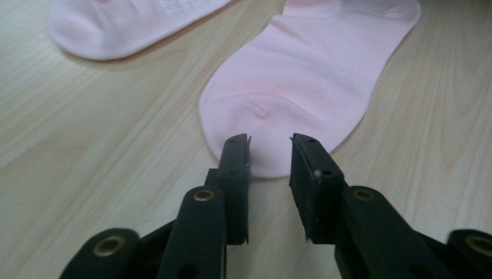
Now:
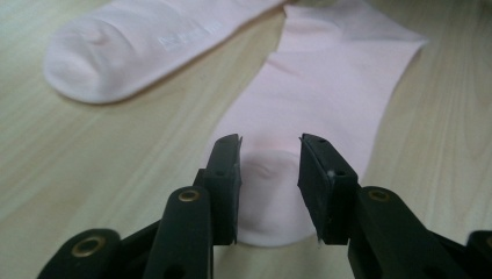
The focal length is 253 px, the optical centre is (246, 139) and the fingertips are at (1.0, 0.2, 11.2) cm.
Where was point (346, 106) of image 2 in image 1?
[344, 65]
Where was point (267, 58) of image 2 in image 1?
[270, 20]
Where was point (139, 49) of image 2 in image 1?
[142, 10]
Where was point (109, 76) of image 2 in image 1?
[112, 34]
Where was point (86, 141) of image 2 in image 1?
[90, 94]
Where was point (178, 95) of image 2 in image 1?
[179, 55]
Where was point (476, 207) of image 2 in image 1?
[463, 158]
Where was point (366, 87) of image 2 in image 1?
[363, 51]
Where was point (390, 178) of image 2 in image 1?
[383, 131]
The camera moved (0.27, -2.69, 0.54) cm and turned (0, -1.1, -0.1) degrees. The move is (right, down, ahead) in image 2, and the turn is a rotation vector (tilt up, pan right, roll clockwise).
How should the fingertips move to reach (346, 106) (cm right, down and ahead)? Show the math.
Match in image 1: (344, 65)
Lens distortion: small
Without the rotation = (344, 65) rotated by (0, 1.1, 0.1) degrees = (350, 65)
Parallax in y = 65 − 106 = -41 px
Pixels from centre = 65 − 139 = -74 px
Depth = (focal length × move down − pixels from centre × move ahead) / parallax = (253 × (-2.69) − (-74) × 0.54) / (-41) = (-680.57 − (-39.96)) / (-41) = -640.61 / (-41) = 15.6 cm
Right of the camera = (x − centre x) × depth / focal length = (346 − 246) × 15.6 / 253 = 6.2 cm
Down from the camera = (y − centre y) × depth / focal length = (106 − 139) × 15.6 / 253 = -2.0 cm
Offset = (right, down, depth) − fingertips = (6.2, -2.0, 15.6) − (1.0, 0.2, 11.2) = (5.2, -2.2, 4.4) cm
Between the fingers? no
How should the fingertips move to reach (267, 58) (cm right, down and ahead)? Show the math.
Match in image 1: (270, 20)
Lens distortion: small
Without the rotation = (270, 20) rotated by (0, 1.1, 0.1) degrees = (275, 20)
Parallax in y = 20 − 58 = -38 px
Pixels from centre = 20 − 139 = -119 px
Depth = (focal length × move down − pixels from centre × move ahead) / parallax = (253 × (-2.69) − (-119) × 0.54) / (-38) = (-680.57 − (-64.26)) / (-38) = -616.31 / (-38) = 16.2 cm
Right of the camera = (x − centre x) × depth / focal length = (267 − 246) × 16.2 / 253 = 1.3 cm
Down from the camera = (y − centre y) × depth / focal length = (58 − 139) × 16.2 / 253 = -5.2 cm
Offset = (right, down, depth) − fingertips = (1.3, -5.2, 16.2) − (1.0, 0.2, 11.2) = (0.3, -5.4, 5.0) cm
Between the fingers? no
